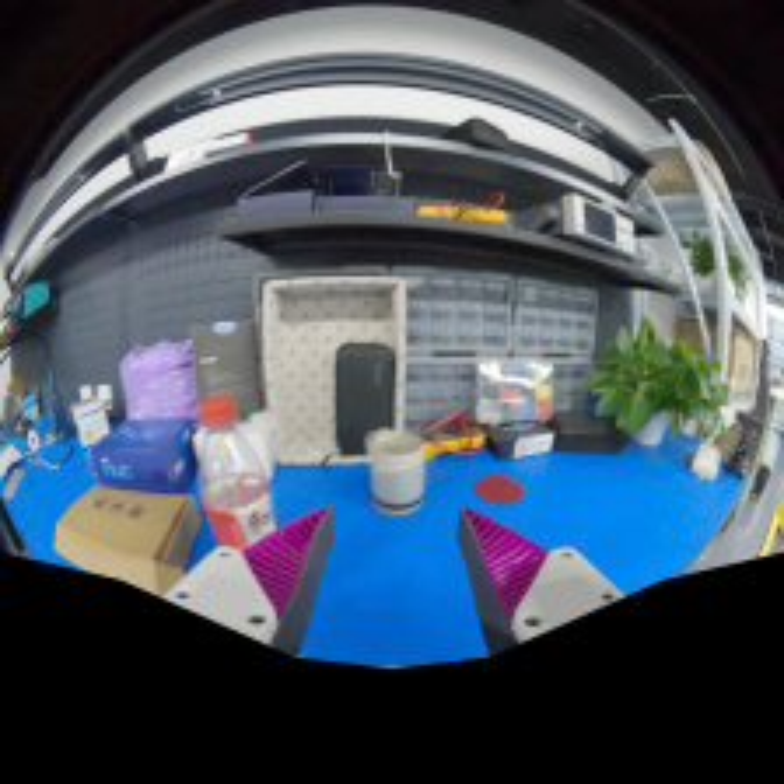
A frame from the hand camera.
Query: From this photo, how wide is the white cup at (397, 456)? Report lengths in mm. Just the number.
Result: 76
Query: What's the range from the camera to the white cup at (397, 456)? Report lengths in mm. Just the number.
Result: 411
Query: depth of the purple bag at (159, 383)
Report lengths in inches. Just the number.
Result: 19.8
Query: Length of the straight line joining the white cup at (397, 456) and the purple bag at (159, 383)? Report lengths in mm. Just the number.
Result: 518
